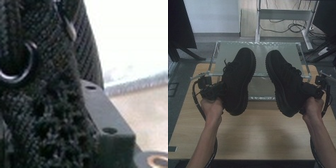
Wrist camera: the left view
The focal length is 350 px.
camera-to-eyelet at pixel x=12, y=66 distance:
8 centimetres
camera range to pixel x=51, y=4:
9 centimetres
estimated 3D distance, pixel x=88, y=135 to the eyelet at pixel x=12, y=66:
2 centimetres
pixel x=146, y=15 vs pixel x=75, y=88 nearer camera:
Pixel x=75, y=88
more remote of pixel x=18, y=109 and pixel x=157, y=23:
Pixel x=157, y=23
